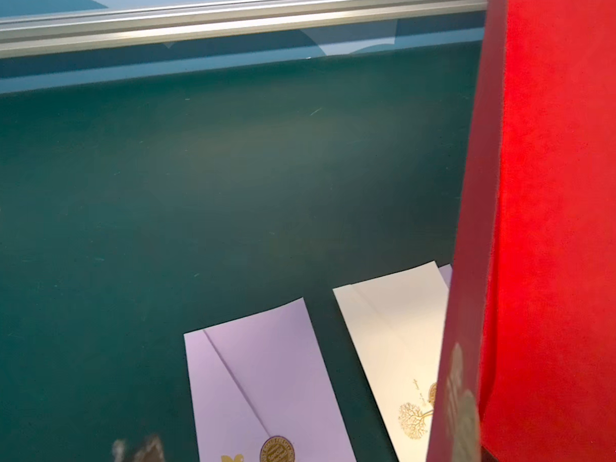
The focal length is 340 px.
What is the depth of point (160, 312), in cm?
30.4
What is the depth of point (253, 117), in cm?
44.8
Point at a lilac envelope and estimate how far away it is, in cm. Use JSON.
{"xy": [259, 377], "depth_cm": 27.6}
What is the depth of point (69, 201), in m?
0.367
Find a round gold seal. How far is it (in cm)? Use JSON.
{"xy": [276, 450], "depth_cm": 25.1}
